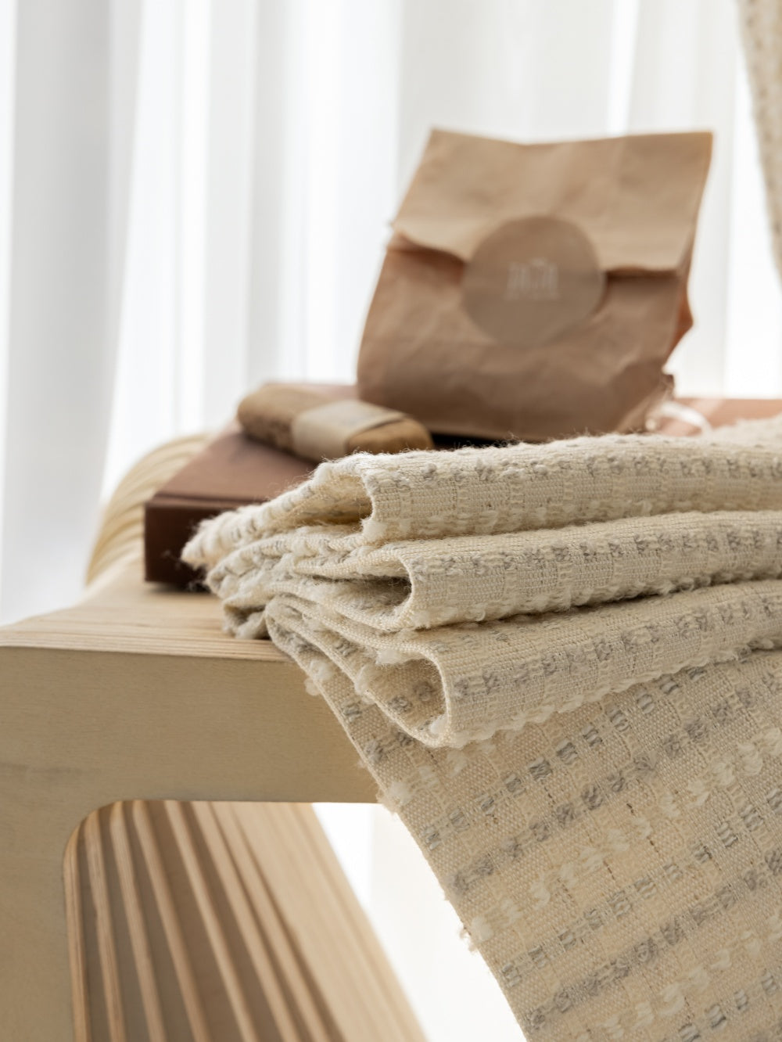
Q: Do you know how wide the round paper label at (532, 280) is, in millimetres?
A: I'd estimate 54 mm.
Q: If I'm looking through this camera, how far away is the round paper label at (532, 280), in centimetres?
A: 63 cm or so.
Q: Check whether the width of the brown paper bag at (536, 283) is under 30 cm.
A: yep
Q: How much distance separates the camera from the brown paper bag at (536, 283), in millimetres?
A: Around 630 mm.
